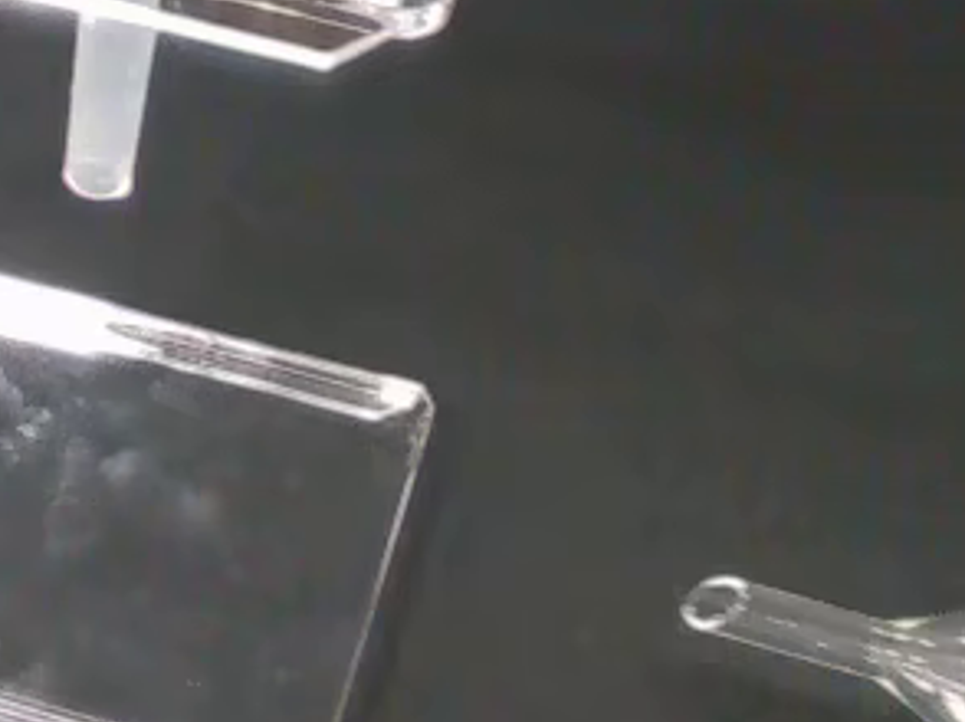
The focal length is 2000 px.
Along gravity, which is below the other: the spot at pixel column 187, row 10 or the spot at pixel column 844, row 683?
the spot at pixel column 844, row 683
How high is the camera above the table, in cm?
approx. 34.3 cm
